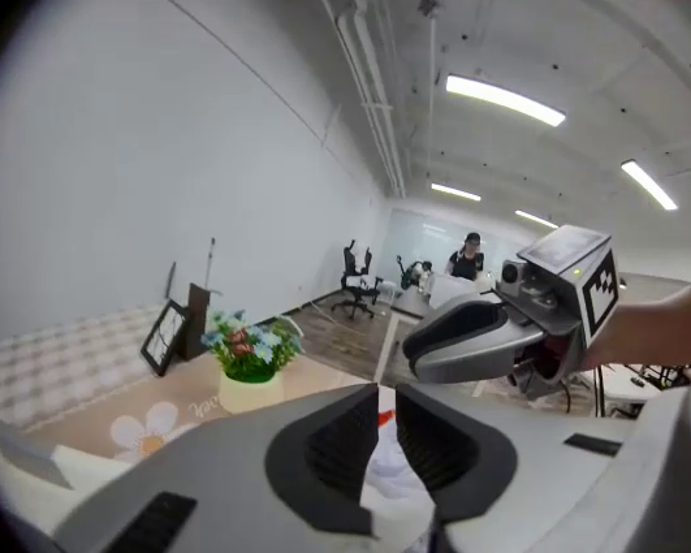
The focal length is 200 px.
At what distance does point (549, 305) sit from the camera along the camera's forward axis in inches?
3.77

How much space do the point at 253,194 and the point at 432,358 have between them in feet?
5.691

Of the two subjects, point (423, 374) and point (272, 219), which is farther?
point (272, 219)

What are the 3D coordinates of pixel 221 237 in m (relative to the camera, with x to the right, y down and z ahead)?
(-0.902, -0.287, 1.346)

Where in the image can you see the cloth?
(387, 449)

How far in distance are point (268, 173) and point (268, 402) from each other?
1.729 meters

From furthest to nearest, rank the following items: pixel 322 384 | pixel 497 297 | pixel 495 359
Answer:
1. pixel 322 384
2. pixel 497 297
3. pixel 495 359

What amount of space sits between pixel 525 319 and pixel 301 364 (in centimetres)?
49.2

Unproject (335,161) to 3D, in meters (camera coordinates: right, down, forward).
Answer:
(-0.164, -1.446, 2.331)

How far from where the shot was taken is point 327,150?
212.7 centimetres

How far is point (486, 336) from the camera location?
0.110 meters

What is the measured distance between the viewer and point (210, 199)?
1177mm

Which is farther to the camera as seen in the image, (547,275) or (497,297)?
(497,297)

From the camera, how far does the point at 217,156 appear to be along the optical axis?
1.117 meters

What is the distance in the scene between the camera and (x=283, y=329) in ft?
1.199

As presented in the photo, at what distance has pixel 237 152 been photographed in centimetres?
123.1

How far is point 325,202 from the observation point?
2.430 metres

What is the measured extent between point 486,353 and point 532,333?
37mm
